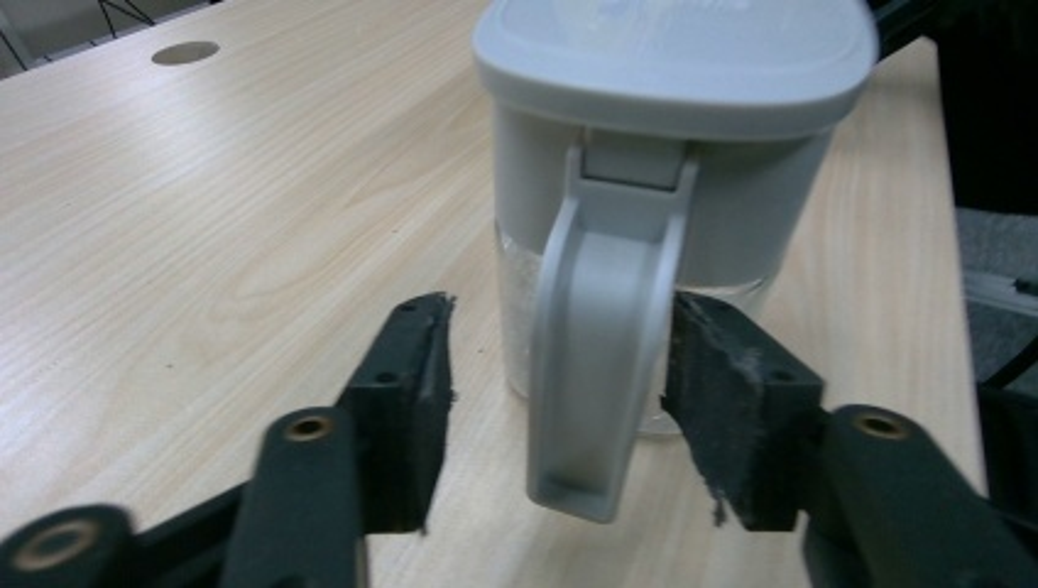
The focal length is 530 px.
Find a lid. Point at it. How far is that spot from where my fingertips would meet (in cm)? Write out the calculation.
Where the fingertips would meet: at (564, 329), depth ≈ 11.4 cm
Lid: at (738, 69), depth ≈ 8.3 cm
Ahead = object depth - fingertip depth = 8.3 - 11.4 = -3.1 cm
Right of the fingertips ≈ 2.5 cm
Down from the fingertips ≈ -4.3 cm
Straight-line distance = √(ahead² + right² + down²) = √((-3.1)² + 2.5² + (-4.3)²) = 5.9 cm
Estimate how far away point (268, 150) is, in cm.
29.6
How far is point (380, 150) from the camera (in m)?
0.29
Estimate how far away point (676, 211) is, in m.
0.09
